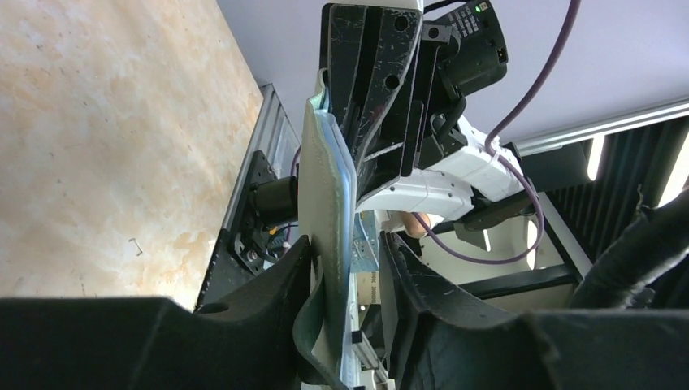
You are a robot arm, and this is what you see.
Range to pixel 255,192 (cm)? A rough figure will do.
47

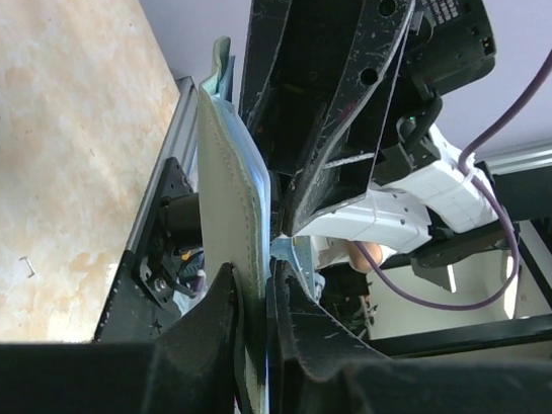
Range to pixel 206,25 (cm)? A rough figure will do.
65

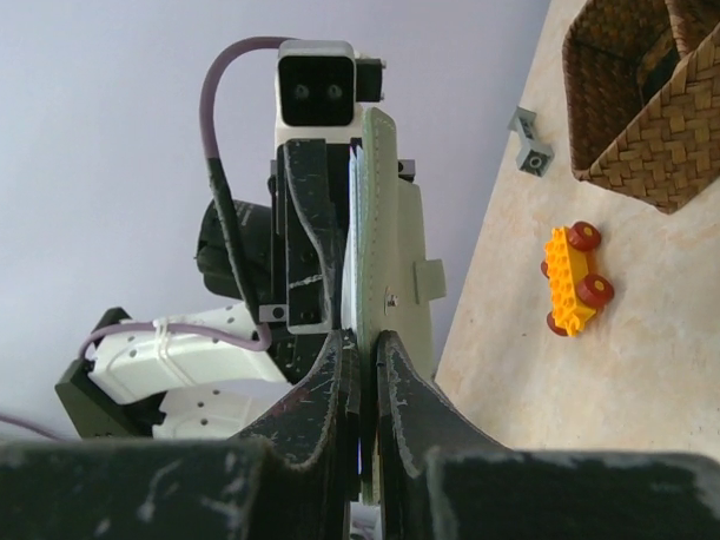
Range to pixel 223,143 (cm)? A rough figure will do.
81

